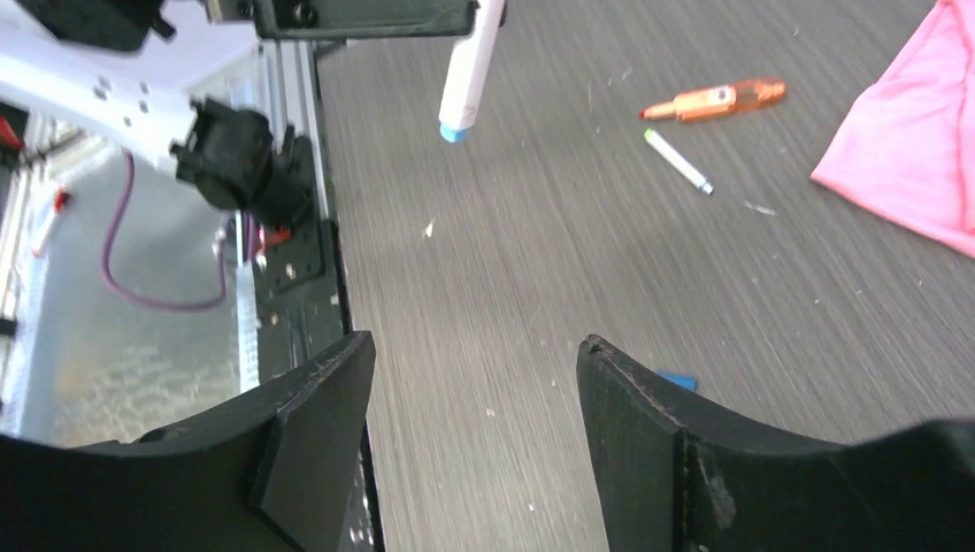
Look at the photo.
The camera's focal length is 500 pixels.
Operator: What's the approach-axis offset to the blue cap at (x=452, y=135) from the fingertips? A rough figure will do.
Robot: Around 8cm
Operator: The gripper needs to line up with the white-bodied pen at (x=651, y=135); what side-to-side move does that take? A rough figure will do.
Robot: 16cm right
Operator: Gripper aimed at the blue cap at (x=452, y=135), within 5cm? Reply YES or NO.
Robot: YES
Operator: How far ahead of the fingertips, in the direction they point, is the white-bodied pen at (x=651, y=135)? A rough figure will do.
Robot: Around 30cm
